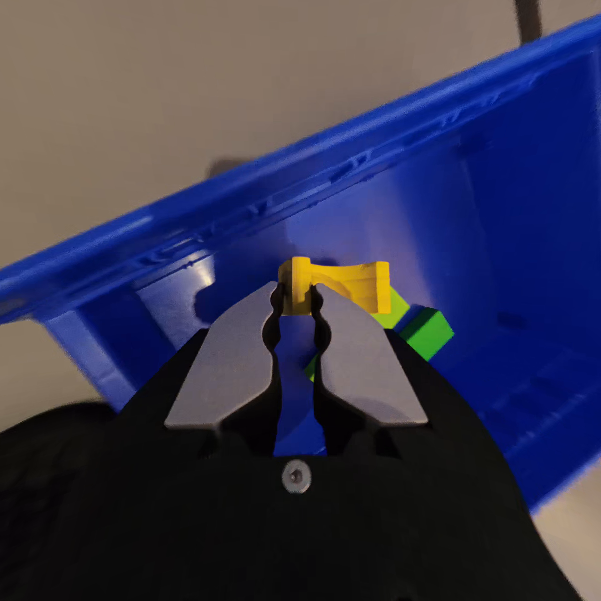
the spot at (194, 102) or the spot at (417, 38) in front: The spot at (194, 102)
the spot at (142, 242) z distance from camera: 0.07 meters
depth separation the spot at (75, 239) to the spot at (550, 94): 0.08 meters
